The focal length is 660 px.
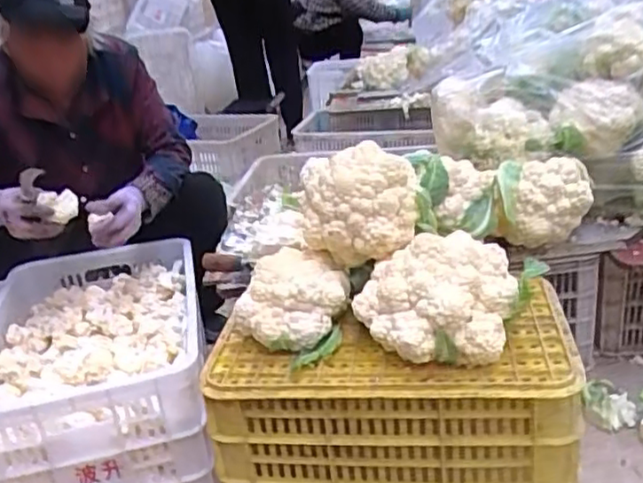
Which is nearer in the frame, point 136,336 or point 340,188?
point 340,188

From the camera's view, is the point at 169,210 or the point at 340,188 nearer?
the point at 340,188

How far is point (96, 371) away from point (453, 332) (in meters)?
0.589

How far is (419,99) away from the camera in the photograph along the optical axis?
91.67 inches

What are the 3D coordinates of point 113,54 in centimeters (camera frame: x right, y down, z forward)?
(-42.3, -37.9, 134.2)

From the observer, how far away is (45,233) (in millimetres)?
1127

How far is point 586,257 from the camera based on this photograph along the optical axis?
1.222m

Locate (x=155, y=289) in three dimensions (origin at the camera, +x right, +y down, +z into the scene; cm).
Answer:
(-32.8, 9.4, 130.6)

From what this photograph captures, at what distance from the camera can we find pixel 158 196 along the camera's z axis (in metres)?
1.281

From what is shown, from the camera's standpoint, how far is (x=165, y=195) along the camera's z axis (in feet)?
4.305

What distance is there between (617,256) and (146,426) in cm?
86.1

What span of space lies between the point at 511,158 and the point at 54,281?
0.954 meters

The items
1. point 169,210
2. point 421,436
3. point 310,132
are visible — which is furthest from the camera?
point 310,132

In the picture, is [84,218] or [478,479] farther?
[84,218]

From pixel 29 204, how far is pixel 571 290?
987 mm

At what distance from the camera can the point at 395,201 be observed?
3.079 ft

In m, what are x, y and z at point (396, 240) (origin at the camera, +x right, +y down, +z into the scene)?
(0.109, -0.002, 0.952)

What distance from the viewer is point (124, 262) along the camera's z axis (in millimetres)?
1396

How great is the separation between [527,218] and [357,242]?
361mm

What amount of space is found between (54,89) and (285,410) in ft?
2.673

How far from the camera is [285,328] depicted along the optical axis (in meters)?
0.933

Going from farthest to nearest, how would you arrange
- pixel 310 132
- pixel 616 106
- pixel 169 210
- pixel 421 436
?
pixel 310 132, pixel 169 210, pixel 616 106, pixel 421 436

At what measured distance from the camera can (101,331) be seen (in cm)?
120.4
